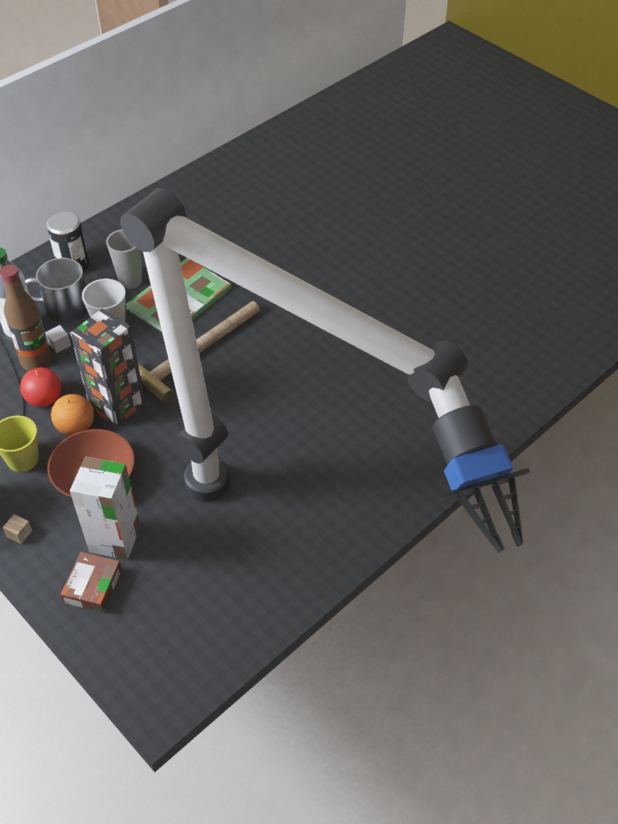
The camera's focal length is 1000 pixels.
- Which of these is closer to the viewer: the hammer near (203,343) or the box near (105,507)?
- The box
- Need the closer of the surface at (323,122) and the bottle near (24,322) to the camera.
- The bottle near (24,322)
- Please report the distance between the lens and the block near (58,339).
- 1.91 m
- Say the depth of the surface at (217,491).
- 1.70 m
- Compare the depth of the surface at (124,408) and the surface at (146,46). Which is farther?
- The surface at (146,46)
